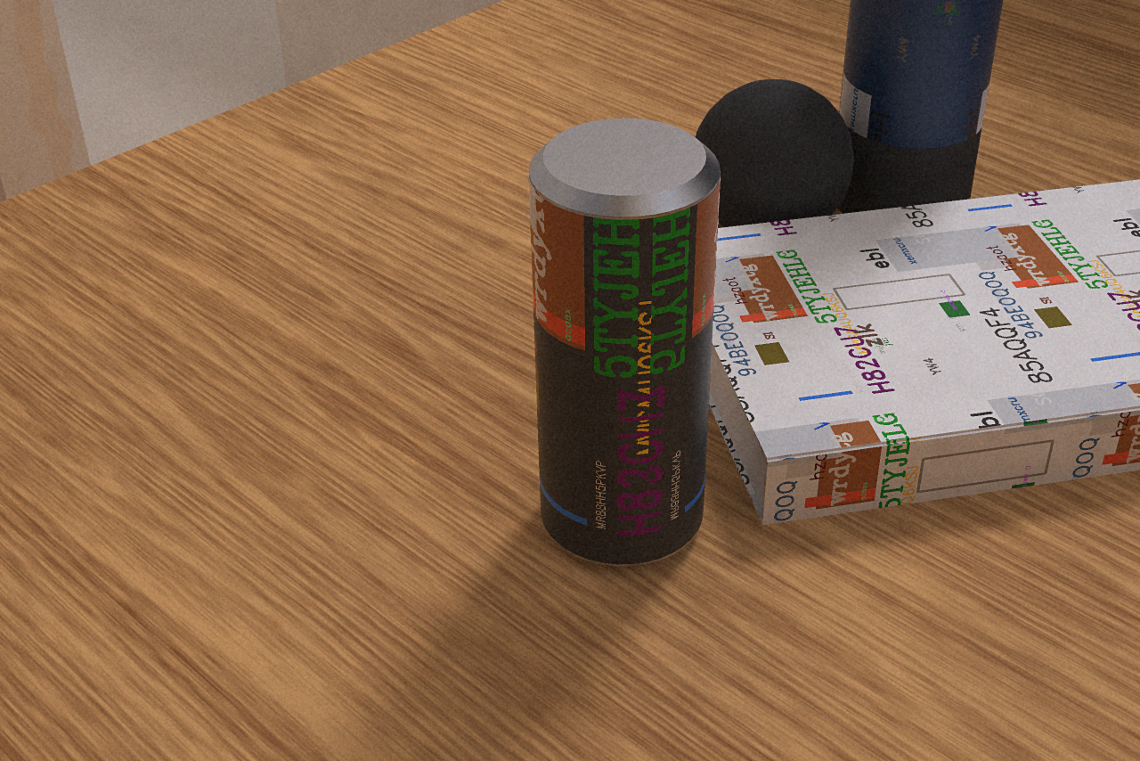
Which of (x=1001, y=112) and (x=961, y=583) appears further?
(x=1001, y=112)

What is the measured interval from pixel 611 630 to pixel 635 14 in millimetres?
467

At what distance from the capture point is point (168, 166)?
2.265ft

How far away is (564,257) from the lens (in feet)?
1.33

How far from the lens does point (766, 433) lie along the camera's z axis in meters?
0.48

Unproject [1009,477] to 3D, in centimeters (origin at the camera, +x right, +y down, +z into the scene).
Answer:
(14.6, 3.2, 49.5)

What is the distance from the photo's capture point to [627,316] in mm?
410

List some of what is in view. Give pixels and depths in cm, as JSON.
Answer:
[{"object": "can", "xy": [622, 335], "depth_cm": 41.3}]

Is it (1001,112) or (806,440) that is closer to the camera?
(806,440)

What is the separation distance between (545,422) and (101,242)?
27.7 cm

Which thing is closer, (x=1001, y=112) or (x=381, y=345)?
(x=381, y=345)

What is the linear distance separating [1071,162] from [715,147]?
19.2 cm

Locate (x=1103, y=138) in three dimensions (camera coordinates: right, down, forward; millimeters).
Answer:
(251, -113, 698)

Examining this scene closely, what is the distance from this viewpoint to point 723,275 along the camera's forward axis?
55.6cm

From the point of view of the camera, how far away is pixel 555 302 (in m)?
0.42

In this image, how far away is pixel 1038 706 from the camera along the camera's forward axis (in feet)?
1.39

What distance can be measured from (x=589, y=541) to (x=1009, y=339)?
0.562 ft

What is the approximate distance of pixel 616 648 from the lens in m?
0.44
